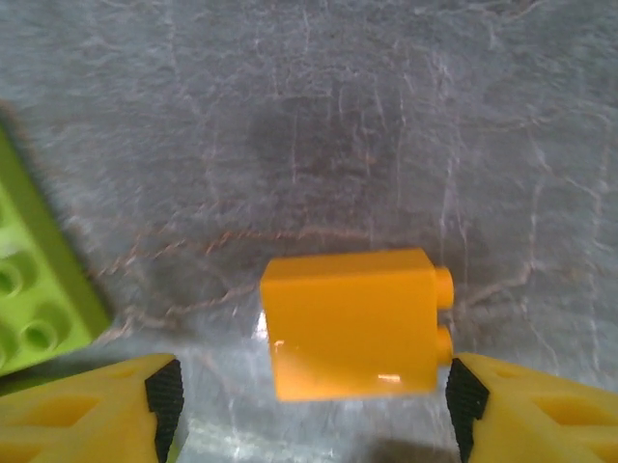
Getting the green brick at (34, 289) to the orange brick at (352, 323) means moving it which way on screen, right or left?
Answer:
Right
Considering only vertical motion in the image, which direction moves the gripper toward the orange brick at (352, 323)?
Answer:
Up
